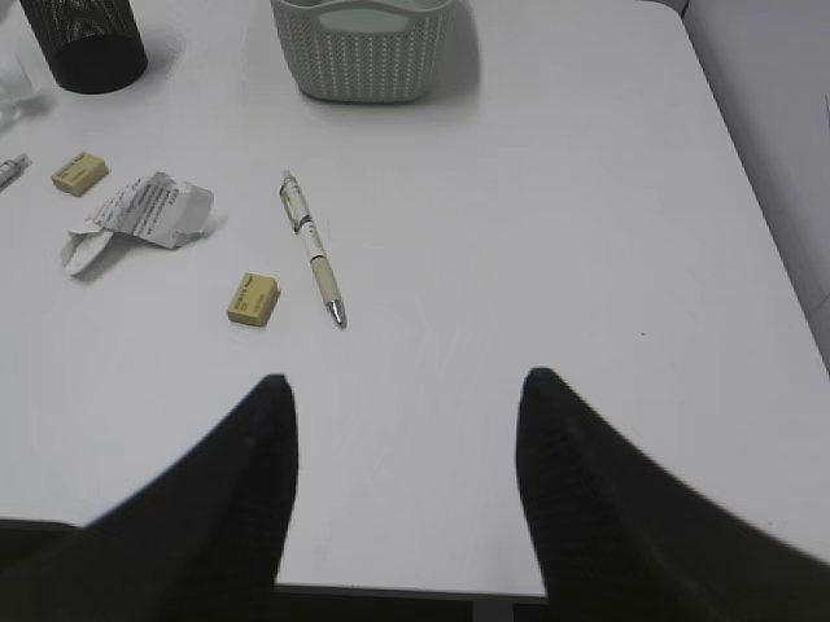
If the photo were rotated 180 degrees, which side would the eraser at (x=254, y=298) end up on, right or left?
Answer: right
Suppose the picture is rotated 270 degrees clockwise. Is the eraser then in the top or bottom half?
Answer: bottom
